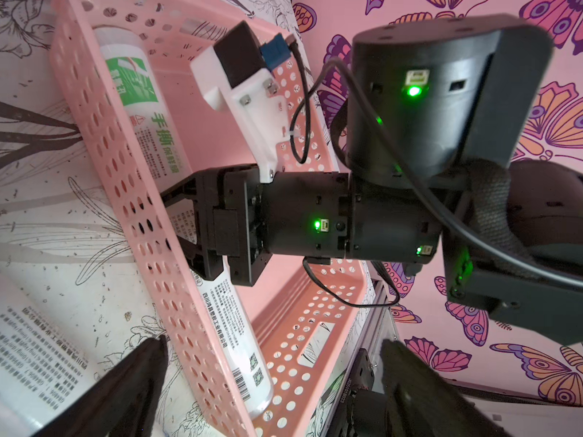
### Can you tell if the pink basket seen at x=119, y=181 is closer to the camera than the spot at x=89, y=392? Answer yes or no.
no

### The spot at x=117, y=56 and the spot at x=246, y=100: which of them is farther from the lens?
My answer is the spot at x=117, y=56.

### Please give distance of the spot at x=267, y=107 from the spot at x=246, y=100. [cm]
I'd say 1.5 cm.

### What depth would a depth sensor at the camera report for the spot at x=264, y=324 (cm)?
That's 29.8 cm.

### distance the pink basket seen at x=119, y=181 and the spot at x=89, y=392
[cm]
About 13.2 cm, straight-line.

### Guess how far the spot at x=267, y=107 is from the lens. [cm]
The spot at x=267, y=107 sits about 14.4 cm away.

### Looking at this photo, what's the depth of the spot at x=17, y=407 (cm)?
The spot at x=17, y=407 sits about 10.6 cm away.

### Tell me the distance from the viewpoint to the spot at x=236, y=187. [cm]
13.4 cm.

